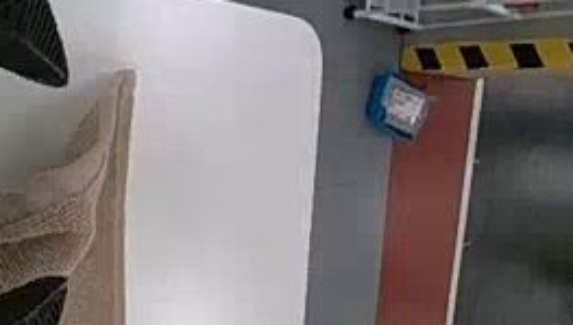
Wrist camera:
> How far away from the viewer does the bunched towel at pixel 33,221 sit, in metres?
0.228 metres
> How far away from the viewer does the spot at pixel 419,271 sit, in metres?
2.539 metres
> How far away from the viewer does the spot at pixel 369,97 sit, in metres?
1.995 metres
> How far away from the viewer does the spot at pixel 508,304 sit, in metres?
3.769 metres
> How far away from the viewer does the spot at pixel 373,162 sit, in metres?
2.081 metres
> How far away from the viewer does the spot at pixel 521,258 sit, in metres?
3.872 metres
